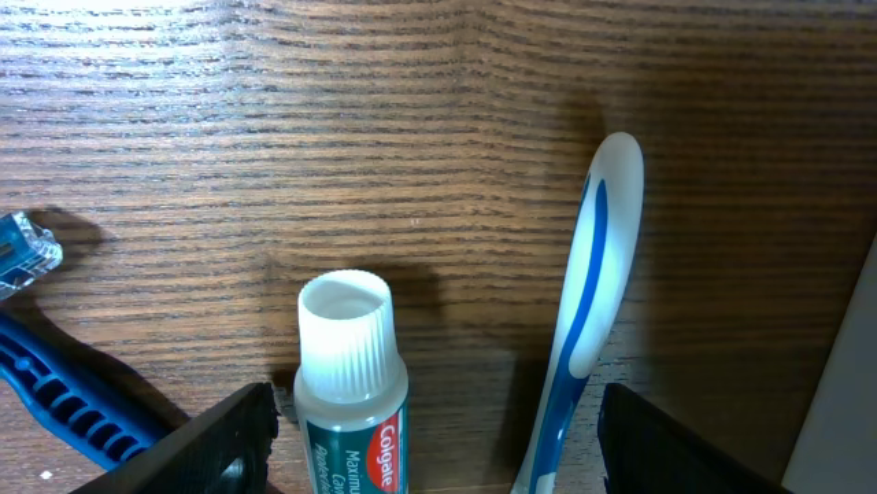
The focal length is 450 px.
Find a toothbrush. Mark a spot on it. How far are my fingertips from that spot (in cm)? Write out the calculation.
Where the fingertips would meet: pixel (435, 405), depth ≈ 9.5 cm
Toothbrush: pixel (610, 207), depth ≈ 7.6 cm
Ahead = object depth - fingertip depth = 7.6 - 9.5 = -1.9 cm
Right of the fingertips ≈ 3.0 cm
Down from the fingertips ≈ -4.1 cm
Straight-line distance = √(ahead² + right² + down²) = √((-1.9)² + 3.0² + (-4.1)²) = 5.4 cm
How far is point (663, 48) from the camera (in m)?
0.076
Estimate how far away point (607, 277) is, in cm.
8.1
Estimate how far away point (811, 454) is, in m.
0.121
